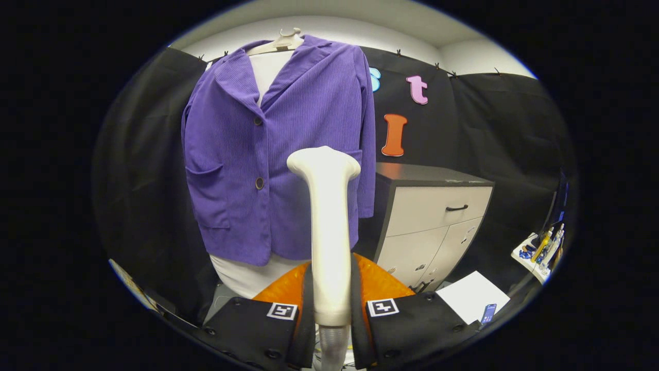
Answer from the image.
Looking at this photo, what's the depth of the garment steamer @ (x=327, y=227)? Round it. Answer in a sentence.
Answer:
The camera sees the garment steamer @ (x=327, y=227) at a depth of 5 inches.
How far back from the lens is the purple corduroy jacket @ (x=257, y=154)? Round it. Answer in a sentence.
Answer:
The purple corduroy jacket @ (x=257, y=154) appears at a camera distance of 11 inches.
Need depth of the cabinet @ (x=432, y=216) from the camera. Round it. Answer in a sentence.
Answer:
The distance from the camera to the cabinet @ (x=432, y=216) is 17 inches.
whether the point at (x=432, y=279) is farther from the viewer than the pale dress form @ (x=247, y=275)
Answer:
Yes.
Is the point at (x=245, y=275) more than 8 inches from where the picture was taken?
Answer:
Yes.
Give me the depth of the point at (x=257, y=117). Round it. Answer in a sentence.
Answer:
The point at (x=257, y=117) appears at a camera distance of 10 inches.
